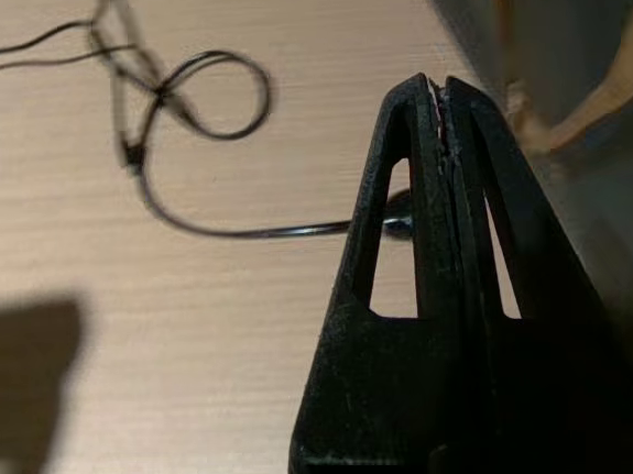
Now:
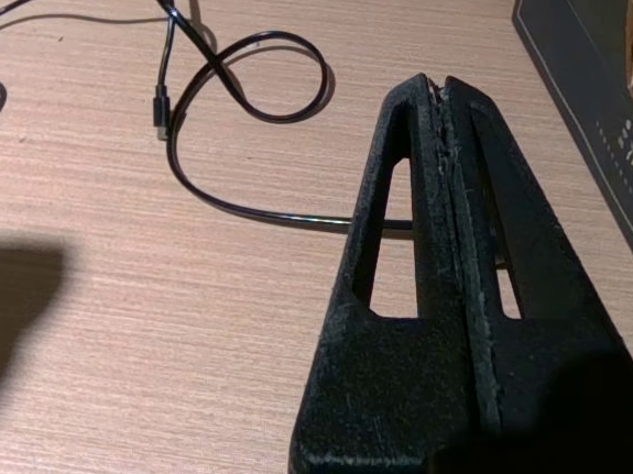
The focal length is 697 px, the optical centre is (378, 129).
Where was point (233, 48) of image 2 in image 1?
[176, 74]
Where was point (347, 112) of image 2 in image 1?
[292, 117]
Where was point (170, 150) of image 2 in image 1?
[143, 185]
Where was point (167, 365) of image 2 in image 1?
[185, 379]
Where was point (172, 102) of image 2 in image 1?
[134, 138]
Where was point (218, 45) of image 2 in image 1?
[161, 71]
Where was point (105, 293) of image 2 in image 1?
[120, 328]
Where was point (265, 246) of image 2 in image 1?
[243, 260]
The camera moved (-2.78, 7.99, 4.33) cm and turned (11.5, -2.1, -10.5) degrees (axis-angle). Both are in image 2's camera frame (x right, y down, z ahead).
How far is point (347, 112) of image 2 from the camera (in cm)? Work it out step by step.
Match in image 1: (292, 117)
Lens distortion: small
Corrected for the turn = (292, 117) rotated by (-11.5, 2.1, 10.5) degrees = (307, 244)
Parallax in y = 244 − 112 = 132 px
Pixels from centre = 244 − 129 = 115 px
Depth = (focal length × move down − pixels from centre × move ahead) ÷ parallax = (697 × 7.99 − 115 × 4.33) ÷ 132 = (5569.03 − 497.95) ÷ 132 = 5071.08 ÷ 132 = 38.4 cm
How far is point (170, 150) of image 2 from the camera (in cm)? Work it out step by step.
Match in image 1: (143, 185)
Lens distortion: small
Corrected for the turn = (143, 185) rotated by (-11.5, 2.1, 10.5) degrees = (145, 285)
Parallax in y = 285 − 150 = 135 px
Pixels from centre = 285 − 129 = 156 px
Depth = (focal length × move down − pixels from centre × move ahead) ÷ parallax = (697 × 7.99 − 156 × 4.33) ÷ 135 = (5569.03 − 675.48) ÷ 135 = 4893.55 ÷ 135 = 36.2 cm
